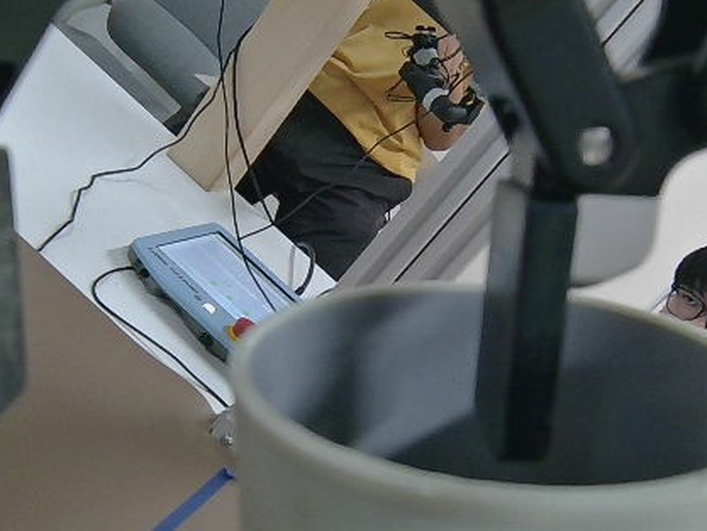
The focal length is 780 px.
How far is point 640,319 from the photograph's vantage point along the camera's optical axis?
0.147m

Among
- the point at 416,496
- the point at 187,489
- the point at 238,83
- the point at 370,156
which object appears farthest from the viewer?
the point at 370,156

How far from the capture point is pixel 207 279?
98.4 centimetres

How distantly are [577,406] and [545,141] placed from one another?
7.1 cm

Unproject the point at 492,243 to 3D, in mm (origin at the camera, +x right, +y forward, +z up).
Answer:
(23, 130, 4)

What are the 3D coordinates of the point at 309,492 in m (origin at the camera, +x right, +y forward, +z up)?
(-0.006, 0.100, -0.029)

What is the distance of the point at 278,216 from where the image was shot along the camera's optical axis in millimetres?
1551

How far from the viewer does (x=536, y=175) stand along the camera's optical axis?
114 mm

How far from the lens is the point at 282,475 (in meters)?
0.103

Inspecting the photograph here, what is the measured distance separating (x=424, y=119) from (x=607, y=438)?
1.480 m

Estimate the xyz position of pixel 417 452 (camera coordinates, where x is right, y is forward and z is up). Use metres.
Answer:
(0.014, 0.167, -0.040)

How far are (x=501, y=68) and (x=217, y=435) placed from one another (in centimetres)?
54.3

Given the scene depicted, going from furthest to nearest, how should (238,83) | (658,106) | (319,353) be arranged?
(238,83) → (319,353) → (658,106)

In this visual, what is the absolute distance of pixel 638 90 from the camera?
0.113 metres

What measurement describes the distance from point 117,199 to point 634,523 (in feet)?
3.411

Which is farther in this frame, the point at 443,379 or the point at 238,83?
the point at 238,83

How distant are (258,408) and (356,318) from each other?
1.83 inches

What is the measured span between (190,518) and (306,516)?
467mm

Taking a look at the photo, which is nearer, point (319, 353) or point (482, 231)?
point (319, 353)

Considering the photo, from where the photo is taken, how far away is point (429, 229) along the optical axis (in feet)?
1.753

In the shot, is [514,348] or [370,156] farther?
[370,156]

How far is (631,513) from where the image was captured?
92mm

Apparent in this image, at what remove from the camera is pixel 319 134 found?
5.157 feet
